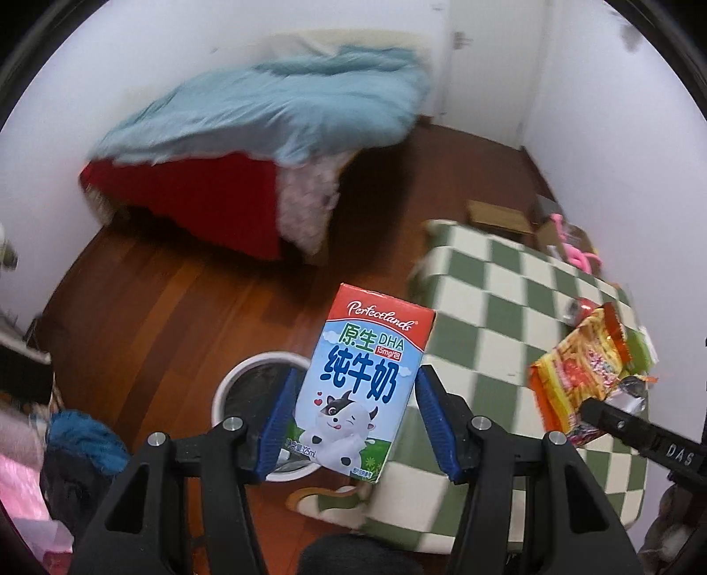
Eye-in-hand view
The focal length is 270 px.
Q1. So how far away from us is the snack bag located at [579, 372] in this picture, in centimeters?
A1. From the lens, the snack bag located at [579, 372] is about 14.1 cm away.

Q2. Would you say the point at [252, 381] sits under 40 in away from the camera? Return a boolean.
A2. true

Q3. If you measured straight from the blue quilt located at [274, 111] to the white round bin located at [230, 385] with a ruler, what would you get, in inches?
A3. The distance of the blue quilt located at [274, 111] from the white round bin located at [230, 385] is about 24.0 in.

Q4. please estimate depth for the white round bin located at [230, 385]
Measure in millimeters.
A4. Measured from the camera, the white round bin located at [230, 385] is 464 mm away.

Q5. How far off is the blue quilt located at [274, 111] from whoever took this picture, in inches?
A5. The blue quilt located at [274, 111] sits 19.7 in from the camera.

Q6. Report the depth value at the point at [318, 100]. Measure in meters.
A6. The camera is separated from the point at [318, 100] by 0.518 m.

